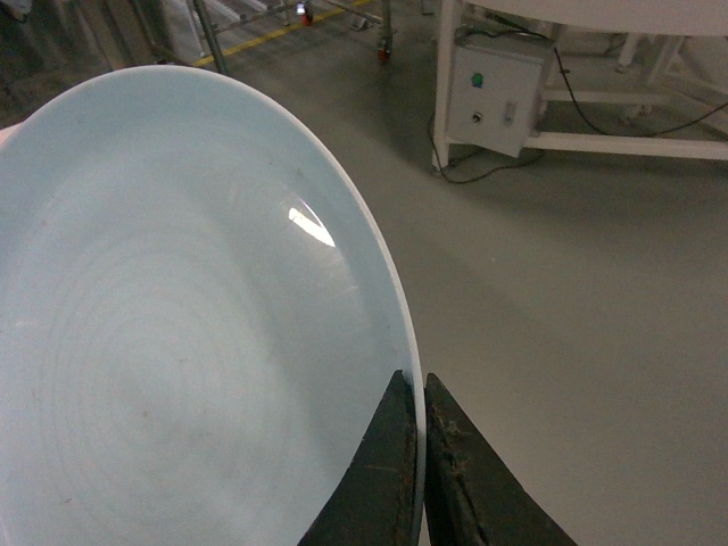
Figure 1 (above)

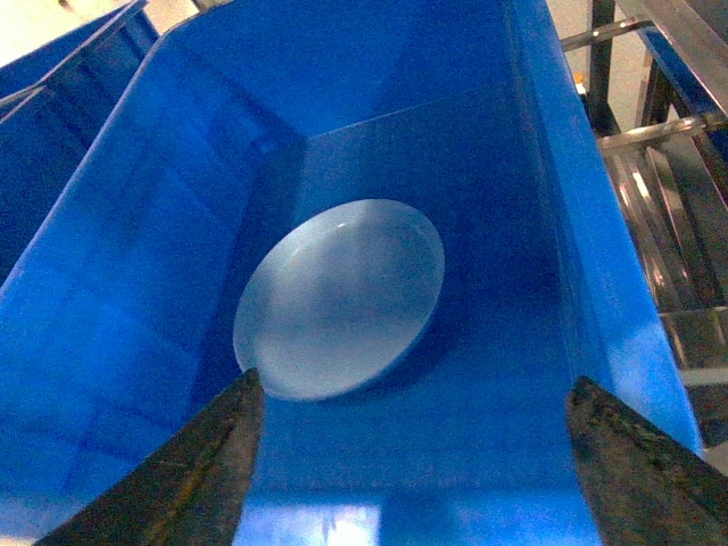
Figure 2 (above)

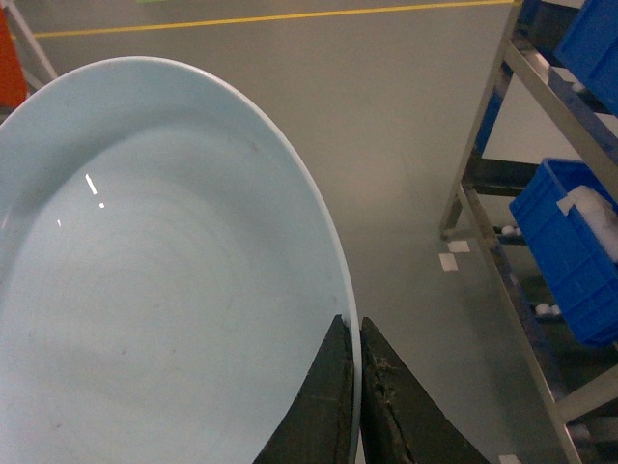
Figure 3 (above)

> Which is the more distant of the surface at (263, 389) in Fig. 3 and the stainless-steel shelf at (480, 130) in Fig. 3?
The stainless-steel shelf at (480, 130) in Fig. 3
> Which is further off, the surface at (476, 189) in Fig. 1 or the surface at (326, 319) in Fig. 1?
The surface at (476, 189) in Fig. 1
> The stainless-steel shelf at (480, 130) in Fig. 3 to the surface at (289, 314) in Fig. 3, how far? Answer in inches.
40 inches
